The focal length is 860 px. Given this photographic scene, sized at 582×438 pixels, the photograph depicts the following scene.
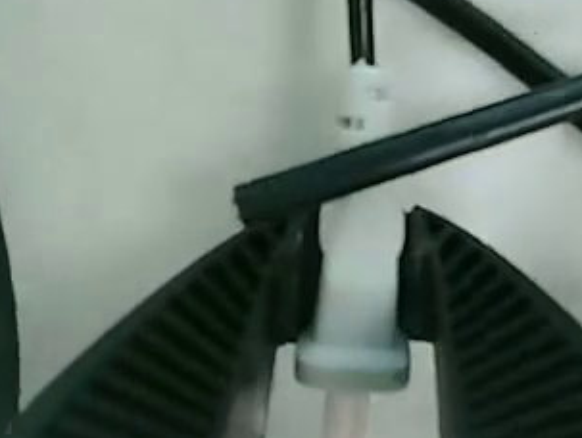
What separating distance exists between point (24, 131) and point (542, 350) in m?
0.08

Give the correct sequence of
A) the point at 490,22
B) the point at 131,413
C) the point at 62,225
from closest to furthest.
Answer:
the point at 131,413, the point at 490,22, the point at 62,225

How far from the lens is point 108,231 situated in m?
0.14

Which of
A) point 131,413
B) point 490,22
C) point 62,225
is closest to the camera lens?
point 131,413

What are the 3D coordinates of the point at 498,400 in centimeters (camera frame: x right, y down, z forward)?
(2.2, 1.9, 9.2)

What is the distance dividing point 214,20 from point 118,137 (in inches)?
0.93

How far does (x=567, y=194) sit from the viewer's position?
0.12 meters

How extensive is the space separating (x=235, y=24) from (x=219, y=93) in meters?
0.01

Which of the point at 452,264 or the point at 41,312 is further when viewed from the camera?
the point at 41,312

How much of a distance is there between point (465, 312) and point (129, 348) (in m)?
0.04

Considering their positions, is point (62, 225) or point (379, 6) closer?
point (379, 6)

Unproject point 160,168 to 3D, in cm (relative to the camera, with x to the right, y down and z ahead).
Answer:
(-2.0, -0.8, 13.4)

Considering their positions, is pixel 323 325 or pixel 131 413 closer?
pixel 131 413

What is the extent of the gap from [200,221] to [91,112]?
2.3 centimetres

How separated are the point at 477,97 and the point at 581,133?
1.6 centimetres

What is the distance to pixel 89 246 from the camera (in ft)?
0.46

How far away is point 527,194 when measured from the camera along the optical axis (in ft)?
0.40

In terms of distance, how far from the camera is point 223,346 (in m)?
0.10

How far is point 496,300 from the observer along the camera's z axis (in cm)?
10.8

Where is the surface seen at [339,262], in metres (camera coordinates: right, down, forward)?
(0.007, 0.006, 0.124)

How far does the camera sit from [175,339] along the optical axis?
10.5 centimetres

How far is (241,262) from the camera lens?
0.395 ft

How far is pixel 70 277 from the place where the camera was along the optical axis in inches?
5.62
